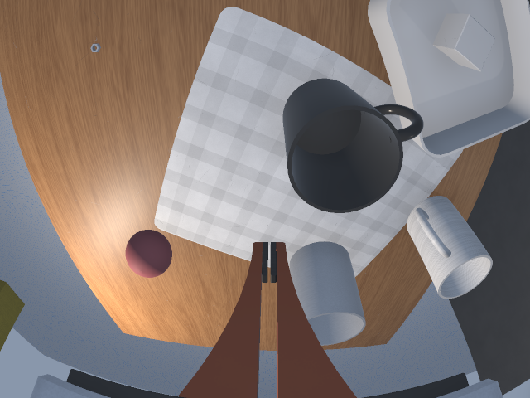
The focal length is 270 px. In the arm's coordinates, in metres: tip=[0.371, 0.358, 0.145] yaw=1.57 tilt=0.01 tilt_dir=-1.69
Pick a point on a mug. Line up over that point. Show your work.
Mug: pixel (343, 146)
Spot straight below the gripper: (271, 117)
Gap right in the image ≈ 0.077 m
Gap up in the image ≈ -0.028 m
Image right, in the arm's axes = (cos(yaw), sin(yaw)) = (cos(1.57), sin(1.57)) = (0.001, 1.000)
Image up, in the arm's axes = (-sin(yaw), cos(yaw)) = (-1.000, 0.001)
Move = gap right * image right + gap up * image up = 0.077 * (0.001, 1.000) + (-0.028) * (-1.000, 0.001) = (0.028, 0.077) m
New position = tip + move = (0.371, 0.358) + (0.028, 0.077) = (0.399, 0.435) m
Length of the move = sqrt(0.028^2 + 0.077^2) = 0.082 m
Lined up to begin with (within 0.02 m)? 0.082 >= 0.02, so no
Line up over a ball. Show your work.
Ball: pixel (148, 253)
Spot straight below the gripper: (271, 117)
Gap right in the image ≈ -0.153 m
Gap up in the image ≈ -0.150 m
Image right, in the arm's axes = (cos(yaw), sin(yaw)) = (cos(1.57), sin(1.57)) = (0.001, 1.000)
Image up, in the arm's axes = (-sin(yaw), cos(yaw)) = (-1.000, 0.001)
Move = gap right * image right + gap up * image up = -0.153 * (0.001, 1.000) + (-0.150) * (-1.000, 0.001) = (0.150, -0.153) m
New position = tip + move = (0.371, 0.358) + (0.150, -0.153) = (0.521, 0.205) m
Length of the move = sqrt(0.150^2 + (-0.153)^2) = 0.214 m
Lined up to begin with (within 0.02 m)? 0.214 >= 0.02, so no
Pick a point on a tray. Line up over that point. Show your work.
Tray: pixel (447, 84)
Spot straight below the gripper: (271, 117)
Gap right in the image ≈ 0.193 m
Gap up in the image ≈ 0.056 m
Image right, in the arm's axes = (cos(yaw), sin(yaw)) = (cos(1.57), sin(1.57)) = (0.001, 1.000)
Image up, in the arm's axes = (-sin(yaw), cos(yaw)) = (-1.000, 0.001)
Move = gap right * image right + gap up * image up = 0.193 * (0.001, 1.000) + 0.056 * (-1.000, 0.001) = (-0.056, 0.193) m
New position = tip + move = (0.371, 0.358) + (-0.056, 0.193) = (0.315, 0.551) m
Length of the move = sqrt((-0.056)^2 + 0.193^2) = 0.201 m
Lined up to begin with (within 0.02 m)? 0.201 >= 0.02, so no
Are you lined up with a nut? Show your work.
Nut: pixel (93, 47)
Spot straight below the gripper: (271, 117)
Gap right in the image ≈ -0.191 m
Gap up in the image ≈ 0.095 m
Image right, in the arm's axes = (cos(yaw), sin(yaw)) = (cos(1.57), sin(1.57)) = (0.001, 1.000)
Image up, in the arm's axes = (-sin(yaw), cos(yaw)) = (-1.000, 0.001)
Move = gap right * image right + gap up * image up = -0.191 * (0.001, 1.000) + 0.095 * (-1.000, 0.001) = (-0.095, -0.191) m
New position = tip + move = (0.371, 0.358) + (-0.095, -0.191) = (0.276, 0.167) m
Length of the move = sqrt((-0.095)^2 + (-0.191)^2) = 0.213 m
Lined up (within 0.02 m)? 0.213 >= 0.02, so no
